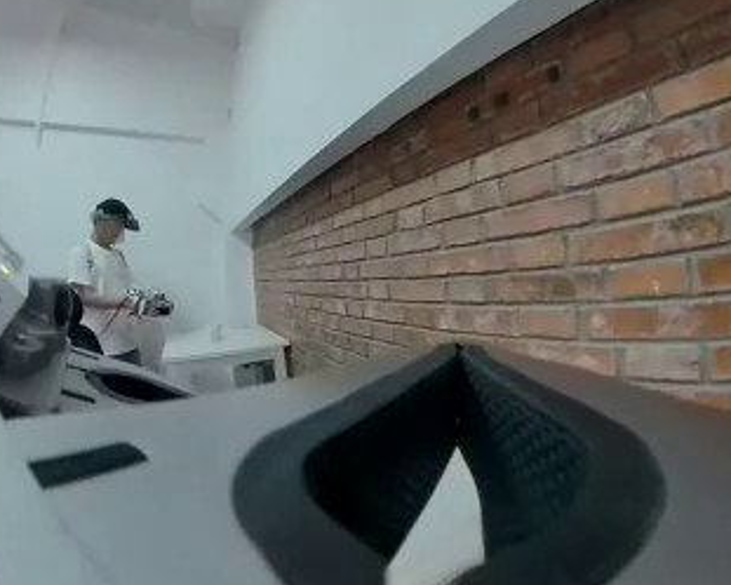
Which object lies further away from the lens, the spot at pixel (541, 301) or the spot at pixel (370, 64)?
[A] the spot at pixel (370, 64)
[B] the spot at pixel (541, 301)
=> A
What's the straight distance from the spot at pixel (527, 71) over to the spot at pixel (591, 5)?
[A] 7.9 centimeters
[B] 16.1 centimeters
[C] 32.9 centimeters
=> B
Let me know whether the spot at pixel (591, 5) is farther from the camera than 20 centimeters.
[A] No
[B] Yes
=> B
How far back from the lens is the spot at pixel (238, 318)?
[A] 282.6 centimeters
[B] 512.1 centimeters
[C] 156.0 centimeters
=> A
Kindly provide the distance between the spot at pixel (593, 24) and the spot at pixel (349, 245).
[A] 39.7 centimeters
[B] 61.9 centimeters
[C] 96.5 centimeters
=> C
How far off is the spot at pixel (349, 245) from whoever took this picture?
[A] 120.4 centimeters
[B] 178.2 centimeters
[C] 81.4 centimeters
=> A
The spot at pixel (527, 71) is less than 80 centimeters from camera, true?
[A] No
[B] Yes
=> B
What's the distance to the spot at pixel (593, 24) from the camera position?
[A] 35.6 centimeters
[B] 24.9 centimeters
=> A
